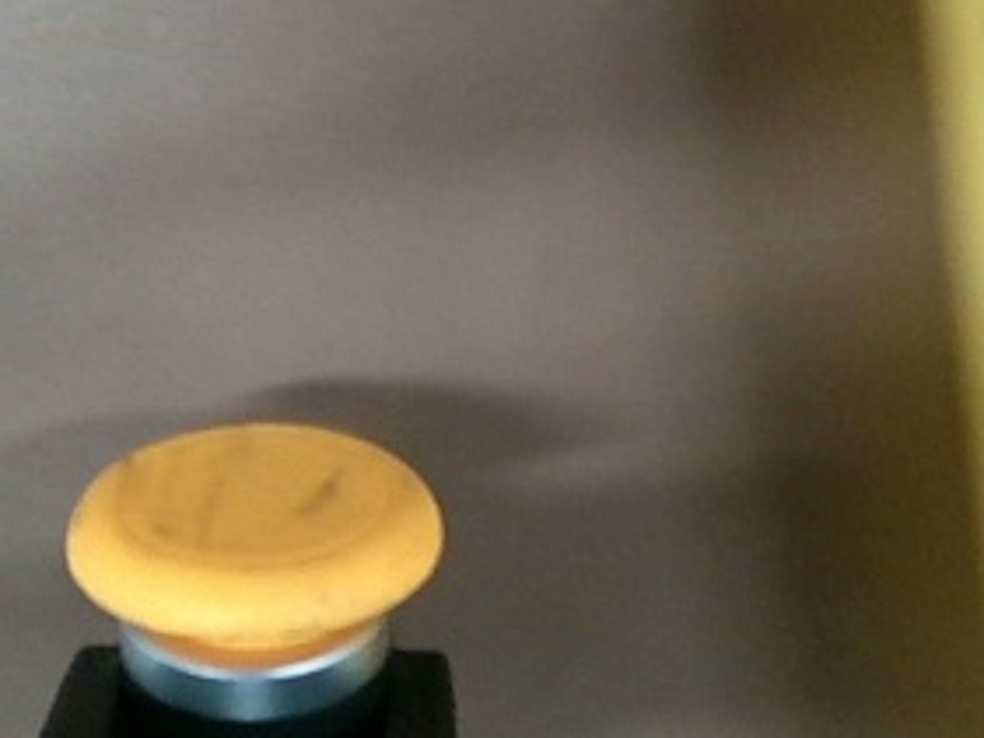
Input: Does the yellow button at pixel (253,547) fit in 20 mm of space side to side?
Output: no
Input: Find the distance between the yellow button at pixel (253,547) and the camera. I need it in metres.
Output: 0.136 m
